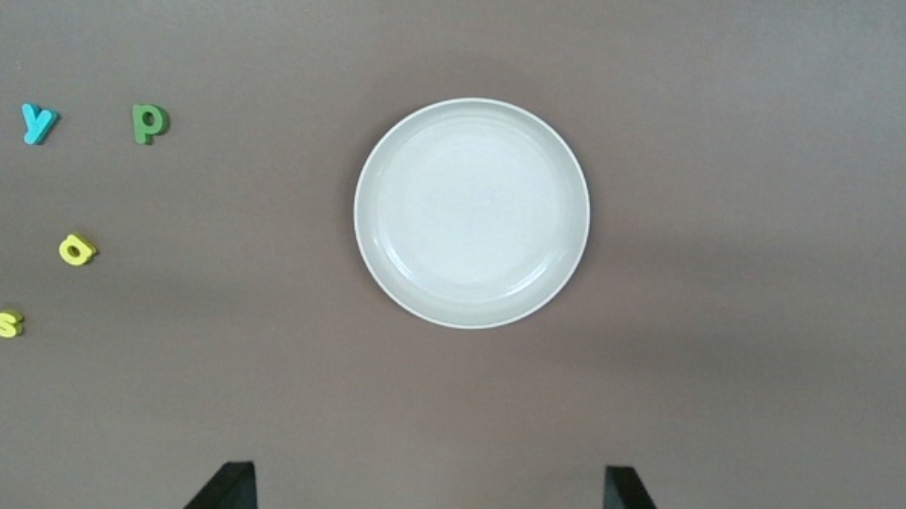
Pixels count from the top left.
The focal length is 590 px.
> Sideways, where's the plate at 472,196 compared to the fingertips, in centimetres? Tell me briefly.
1.3 cm to the right.
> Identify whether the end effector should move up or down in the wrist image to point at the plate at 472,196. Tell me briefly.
Up from the camera's view.
